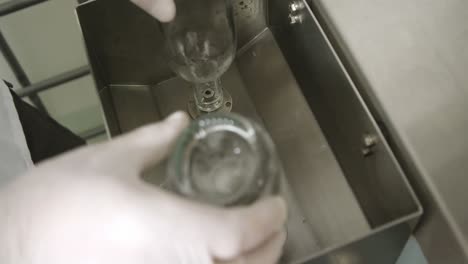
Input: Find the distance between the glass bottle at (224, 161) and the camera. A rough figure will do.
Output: The photo places the glass bottle at (224, 161) at a depth of 18 in.
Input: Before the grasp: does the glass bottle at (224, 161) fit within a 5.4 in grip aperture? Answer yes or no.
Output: yes
